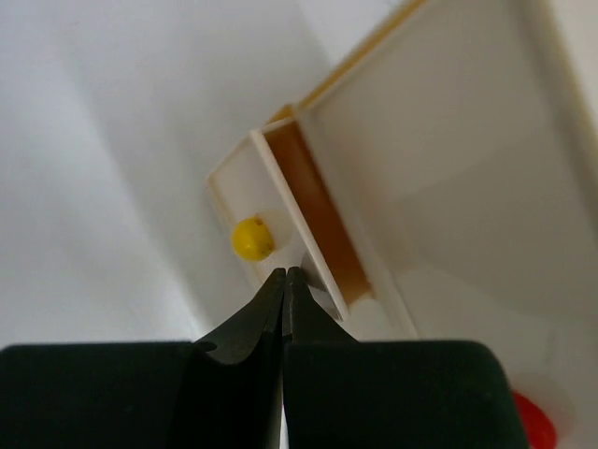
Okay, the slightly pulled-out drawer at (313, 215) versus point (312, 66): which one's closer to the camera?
slightly pulled-out drawer at (313, 215)

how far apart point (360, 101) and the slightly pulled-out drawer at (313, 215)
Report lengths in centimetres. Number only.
4.8

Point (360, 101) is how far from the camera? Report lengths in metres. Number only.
0.101

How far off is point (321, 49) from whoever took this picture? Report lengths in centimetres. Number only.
33.3

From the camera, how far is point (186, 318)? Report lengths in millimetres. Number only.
258

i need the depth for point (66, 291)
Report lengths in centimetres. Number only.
22.8

